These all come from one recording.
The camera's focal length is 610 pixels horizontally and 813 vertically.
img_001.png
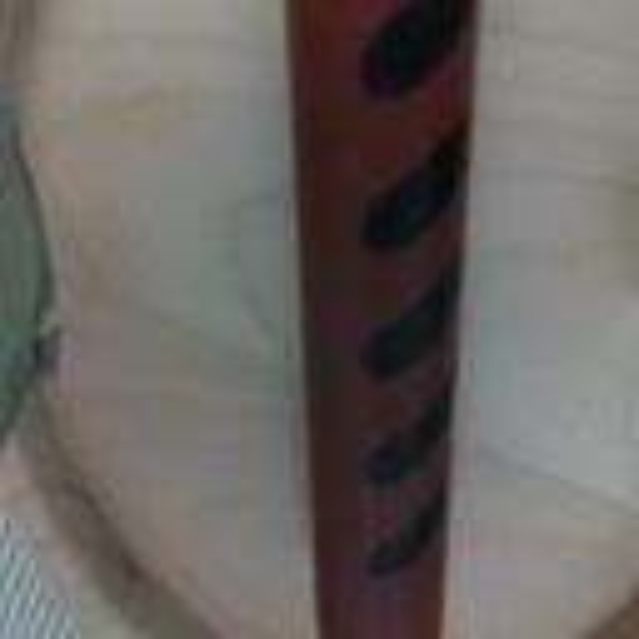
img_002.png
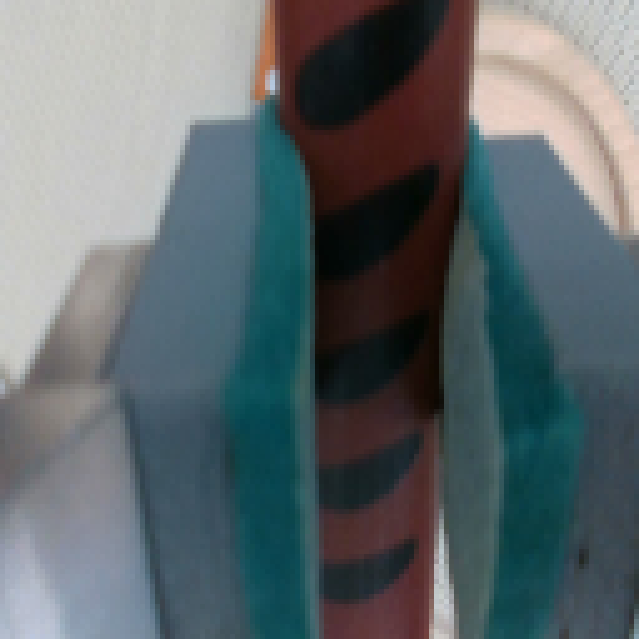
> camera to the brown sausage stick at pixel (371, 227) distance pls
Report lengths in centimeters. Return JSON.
{"answer_cm": 7.4}
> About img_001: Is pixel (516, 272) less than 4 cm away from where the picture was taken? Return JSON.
{"answer": false}
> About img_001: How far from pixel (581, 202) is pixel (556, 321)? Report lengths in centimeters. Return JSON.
{"answer_cm": 1.3}
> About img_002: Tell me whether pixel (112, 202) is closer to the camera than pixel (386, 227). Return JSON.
{"answer": false}
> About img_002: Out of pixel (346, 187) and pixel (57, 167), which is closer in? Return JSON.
{"answer": "pixel (346, 187)"}
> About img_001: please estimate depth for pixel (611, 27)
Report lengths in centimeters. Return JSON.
{"answer_cm": 7.9}
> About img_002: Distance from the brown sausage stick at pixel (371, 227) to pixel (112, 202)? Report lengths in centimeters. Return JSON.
{"answer_cm": 16.1}
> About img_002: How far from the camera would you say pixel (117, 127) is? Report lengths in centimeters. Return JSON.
{"answer_cm": 20.5}
